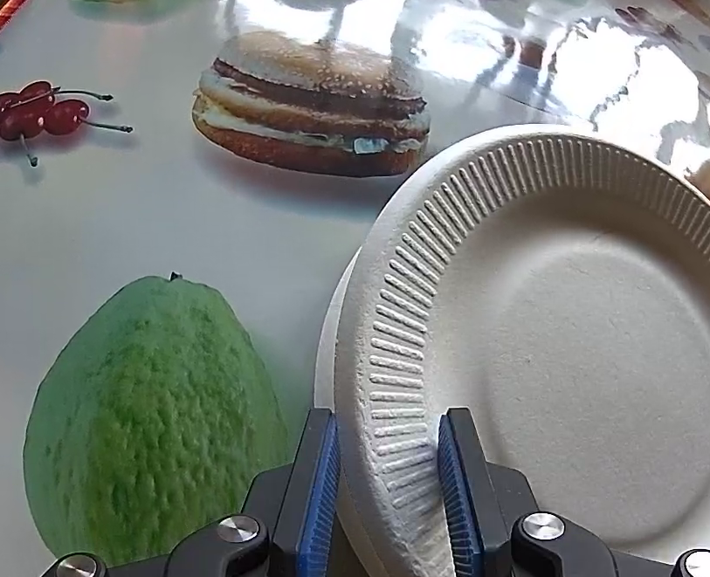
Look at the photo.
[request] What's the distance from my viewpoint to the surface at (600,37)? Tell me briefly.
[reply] Roughly 29.1 cm.
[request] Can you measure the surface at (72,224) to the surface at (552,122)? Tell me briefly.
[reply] 20.6 cm or so.
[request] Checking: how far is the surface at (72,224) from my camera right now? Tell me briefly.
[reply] Estimated at 15.6 cm.
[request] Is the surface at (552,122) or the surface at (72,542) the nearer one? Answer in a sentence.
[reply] I'd say the surface at (72,542).
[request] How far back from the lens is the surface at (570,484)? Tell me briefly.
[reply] 13.2 cm.
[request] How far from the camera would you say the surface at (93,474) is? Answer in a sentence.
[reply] The camera is 12.5 cm from the surface at (93,474).
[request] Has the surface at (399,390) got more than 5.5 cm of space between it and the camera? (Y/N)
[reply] Y.
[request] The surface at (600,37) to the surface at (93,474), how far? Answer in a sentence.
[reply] I get 35.1 cm.
